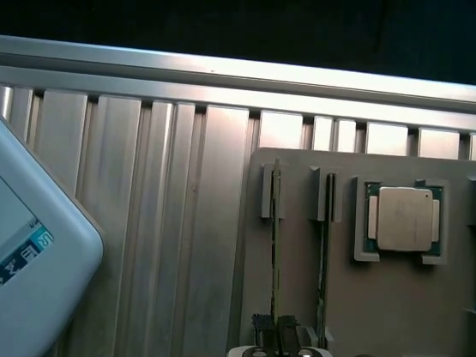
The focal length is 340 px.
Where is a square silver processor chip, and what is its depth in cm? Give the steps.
Position in the image: (406, 208)
Endpoints: (401, 187), (401, 251)
Apparent size = 251 - 187 = 64 px
Real size: about 4.3 cm
Depth = focal length * real size / apparent size = 340 * 4.3 / 64 = 22.8 cm
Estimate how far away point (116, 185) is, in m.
0.244
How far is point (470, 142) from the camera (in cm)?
25.3
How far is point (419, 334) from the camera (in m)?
0.236
